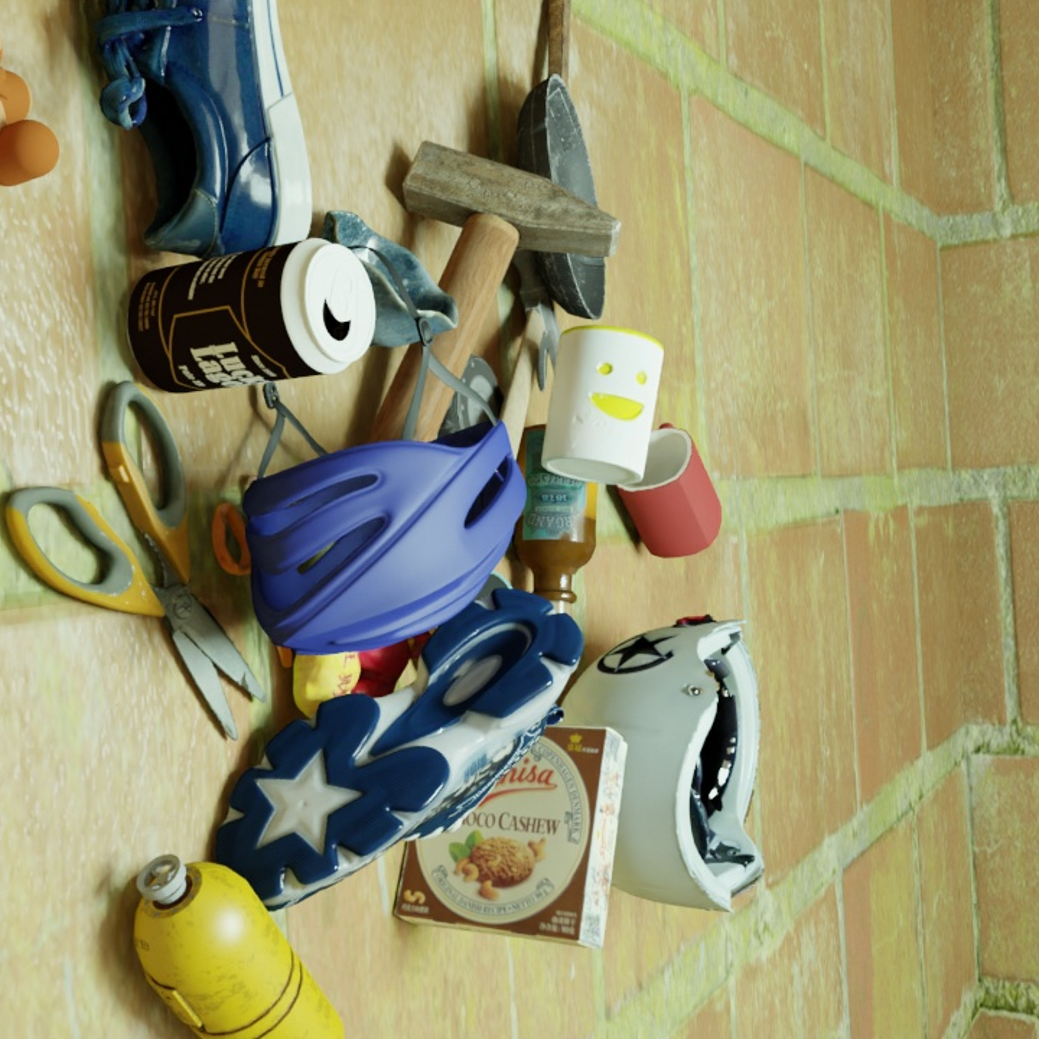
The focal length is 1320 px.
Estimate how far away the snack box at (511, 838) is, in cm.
93.2
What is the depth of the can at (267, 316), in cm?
72.4
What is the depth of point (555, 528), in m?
1.057
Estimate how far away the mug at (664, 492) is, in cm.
129.0
